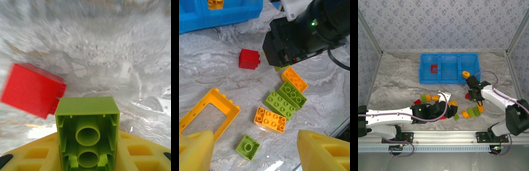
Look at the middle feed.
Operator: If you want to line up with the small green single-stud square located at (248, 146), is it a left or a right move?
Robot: Left
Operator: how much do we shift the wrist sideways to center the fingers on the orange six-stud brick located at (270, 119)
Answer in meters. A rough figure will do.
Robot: Right 0.03 meters
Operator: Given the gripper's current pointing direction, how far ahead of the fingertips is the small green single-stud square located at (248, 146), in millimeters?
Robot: 103 millimeters
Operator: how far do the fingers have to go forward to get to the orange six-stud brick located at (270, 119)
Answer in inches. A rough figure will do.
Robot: 6 inches
